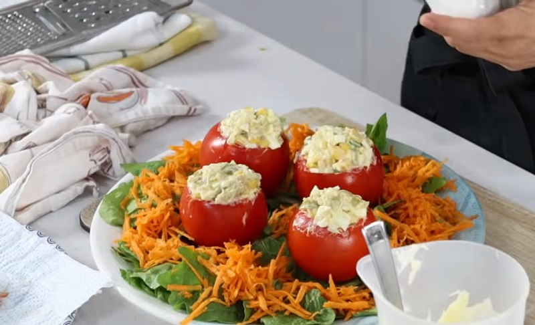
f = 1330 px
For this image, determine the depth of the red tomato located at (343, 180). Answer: around 119.0 centimeters
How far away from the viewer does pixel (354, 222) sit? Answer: around 112.5 centimeters
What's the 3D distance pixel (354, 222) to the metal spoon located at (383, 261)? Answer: around 16.1 centimeters
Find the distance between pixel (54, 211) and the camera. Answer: around 132.3 centimeters
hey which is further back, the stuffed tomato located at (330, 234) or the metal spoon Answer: the stuffed tomato
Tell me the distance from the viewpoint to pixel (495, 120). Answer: around 151.0 centimeters
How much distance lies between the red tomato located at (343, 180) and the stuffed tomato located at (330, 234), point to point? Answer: around 8.4 centimeters
